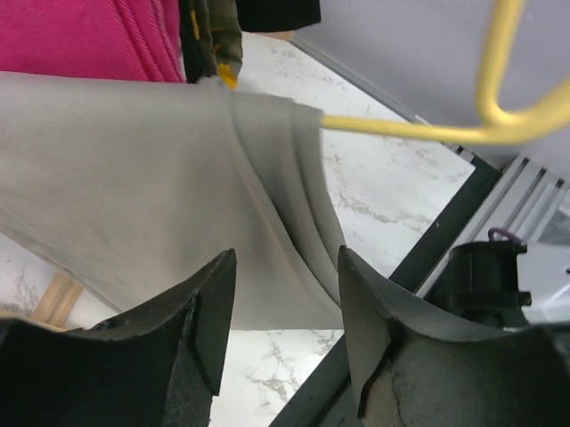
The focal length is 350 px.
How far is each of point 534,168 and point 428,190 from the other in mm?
192

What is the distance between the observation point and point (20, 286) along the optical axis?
0.427m

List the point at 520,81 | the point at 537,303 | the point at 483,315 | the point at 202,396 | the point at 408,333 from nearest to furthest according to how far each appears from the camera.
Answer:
the point at 408,333
the point at 202,396
the point at 537,303
the point at 483,315
the point at 520,81

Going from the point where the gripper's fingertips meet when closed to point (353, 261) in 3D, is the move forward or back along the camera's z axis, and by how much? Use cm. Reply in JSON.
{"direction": "back", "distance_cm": 2.4}

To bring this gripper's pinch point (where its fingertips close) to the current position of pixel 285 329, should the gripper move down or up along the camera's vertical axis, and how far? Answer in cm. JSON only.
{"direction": "down", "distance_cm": 12.1}

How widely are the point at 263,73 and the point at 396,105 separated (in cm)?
24.2

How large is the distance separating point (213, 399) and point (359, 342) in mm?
48

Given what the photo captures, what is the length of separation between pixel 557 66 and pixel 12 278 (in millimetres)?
748

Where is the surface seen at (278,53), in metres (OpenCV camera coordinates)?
(-0.022, -0.299, 0.645)

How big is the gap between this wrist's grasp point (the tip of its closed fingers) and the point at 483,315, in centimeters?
26.0

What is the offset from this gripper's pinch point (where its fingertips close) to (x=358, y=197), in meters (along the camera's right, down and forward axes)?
(0.103, -0.045, 0.366)

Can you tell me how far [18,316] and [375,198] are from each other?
0.484 metres

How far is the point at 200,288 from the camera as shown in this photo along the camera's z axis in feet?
0.327

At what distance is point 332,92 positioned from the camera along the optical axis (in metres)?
0.608

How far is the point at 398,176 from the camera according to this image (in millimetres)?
537

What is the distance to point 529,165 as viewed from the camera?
56.2 centimetres

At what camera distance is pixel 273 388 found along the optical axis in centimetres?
39.4

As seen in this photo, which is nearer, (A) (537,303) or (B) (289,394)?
(A) (537,303)

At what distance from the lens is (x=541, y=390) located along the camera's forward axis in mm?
34

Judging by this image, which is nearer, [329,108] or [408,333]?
[408,333]

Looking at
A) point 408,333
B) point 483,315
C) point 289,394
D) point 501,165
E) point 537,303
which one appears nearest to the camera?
point 408,333

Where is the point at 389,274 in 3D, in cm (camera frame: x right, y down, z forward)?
(13.3, 8.0, 46.5)

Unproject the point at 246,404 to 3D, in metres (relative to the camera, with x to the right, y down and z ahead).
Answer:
(-0.049, 0.211, 0.385)

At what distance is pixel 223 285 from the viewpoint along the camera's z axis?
0.394 ft

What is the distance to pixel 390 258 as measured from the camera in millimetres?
476

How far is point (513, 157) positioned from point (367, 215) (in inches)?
11.40

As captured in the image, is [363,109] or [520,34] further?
[363,109]
